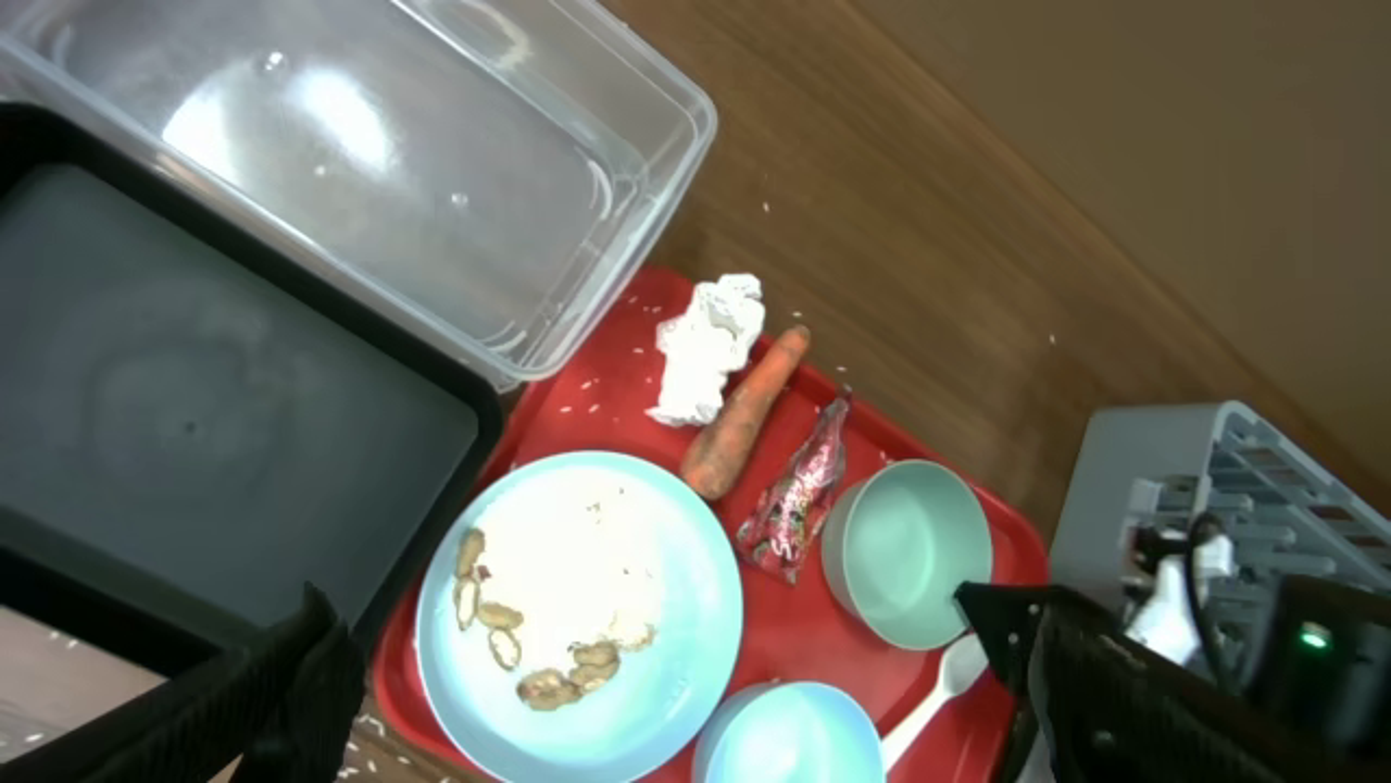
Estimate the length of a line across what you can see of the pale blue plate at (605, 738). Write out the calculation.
Physical size ≈ 18.4 cm
Opposite edges: (418, 617), (742, 617)
Size in the image = 742 − 418 = 324 px
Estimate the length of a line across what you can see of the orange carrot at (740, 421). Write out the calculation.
Physical size ≈ 12.8 cm
Opposite edges: (696, 489), (804, 326)
Size in the image = √((804 − 696)² + (489 − 326)²) = 196 px
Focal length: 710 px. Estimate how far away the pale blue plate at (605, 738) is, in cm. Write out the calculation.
Distance from the camera = focal length × physical size / size in the image = 710 × 18.4 / 324 = 40.3 cm
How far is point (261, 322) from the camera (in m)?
0.369
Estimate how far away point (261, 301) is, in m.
0.371
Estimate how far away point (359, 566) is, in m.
0.369
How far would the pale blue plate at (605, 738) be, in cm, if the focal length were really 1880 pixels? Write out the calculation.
Distance from the camera = focal length × physical size / size in the image = 1880 × 18.4 / 324 = 106.8 cm
